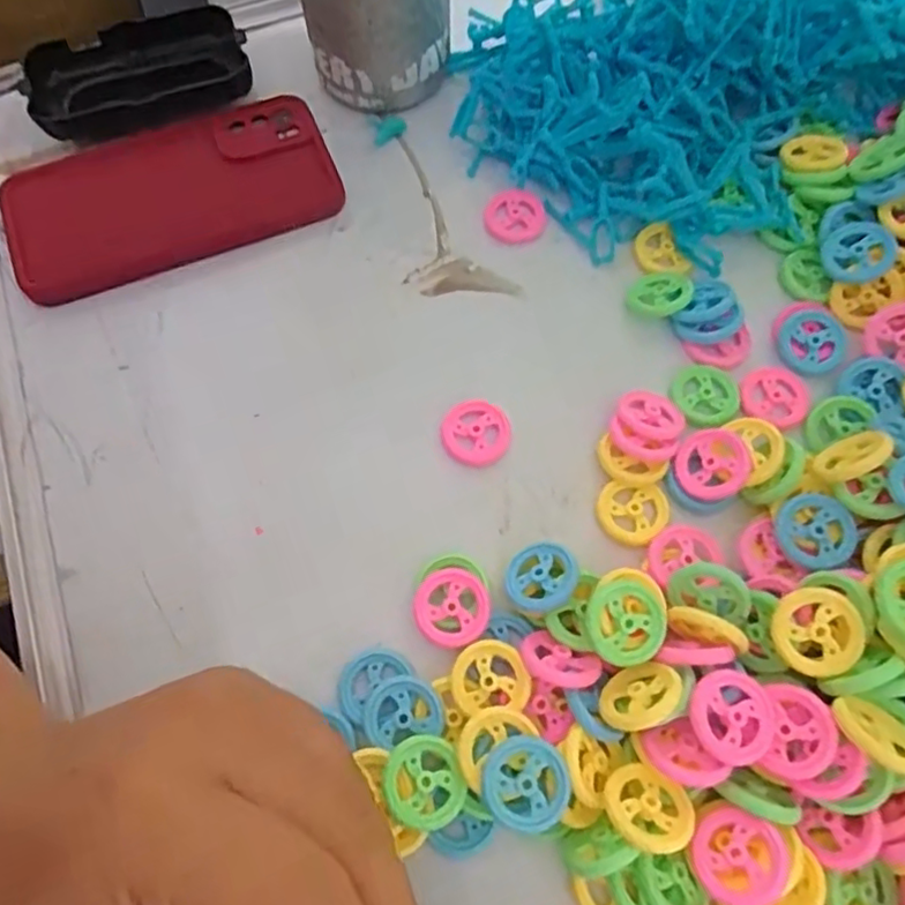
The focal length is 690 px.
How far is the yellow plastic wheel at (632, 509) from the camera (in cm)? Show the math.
Endpoints: (595, 514), (670, 514)
Physical size ~ 3.2 cm
Size in the image = 670 - 595 = 75 px
Distance = focal length * physical size / size in the image = 690 * 3.2 / 75 = 29.4 cm
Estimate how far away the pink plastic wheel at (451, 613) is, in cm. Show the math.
Endpoints: (453, 566), (452, 650)
Physical size ~ 3.2 cm
Size in the image = sqrt((453 - 452)**2 + (650 - 566)**2) = 84 px
Distance = focal length * physical size / size in the image = 690 * 3.2 / 84 = 26.3 cm
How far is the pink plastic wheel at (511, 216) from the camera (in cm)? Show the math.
Endpoints: (482, 216), (547, 216)
Physical size ~ 3.2 cm
Size in the image = 547 - 482 = 65 px
Distance = focal length * physical size / size in the image = 690 * 3.2 / 65 = 34.0 cm
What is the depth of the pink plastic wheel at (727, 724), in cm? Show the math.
Endpoints: (731, 669), (731, 767)
Physical size ~ 3.4 cm
Size in the image = 767 - 669 = 98 px
Distance = focal length * physical size / size in the image = 690 * 3.4 / 98 = 23.9 cm
